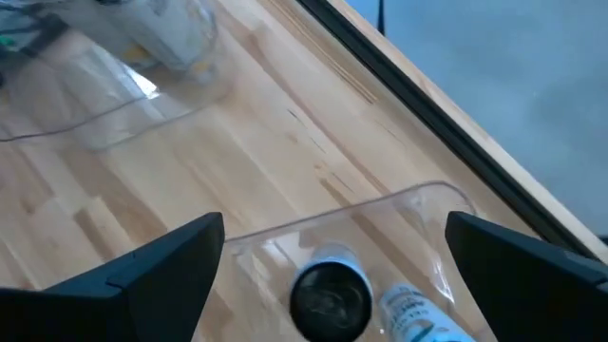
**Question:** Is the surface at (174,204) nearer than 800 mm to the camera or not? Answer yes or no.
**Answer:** Yes.

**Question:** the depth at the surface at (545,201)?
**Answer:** The depth is 33.2 cm.

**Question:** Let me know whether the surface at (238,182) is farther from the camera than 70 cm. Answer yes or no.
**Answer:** No.

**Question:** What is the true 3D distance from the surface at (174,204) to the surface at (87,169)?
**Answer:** Around 13.0 cm, point to point.

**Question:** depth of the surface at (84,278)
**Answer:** Looks like 6.1 cm.

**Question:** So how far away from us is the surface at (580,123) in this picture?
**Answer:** The camera is 116.1 cm from the surface at (580,123).

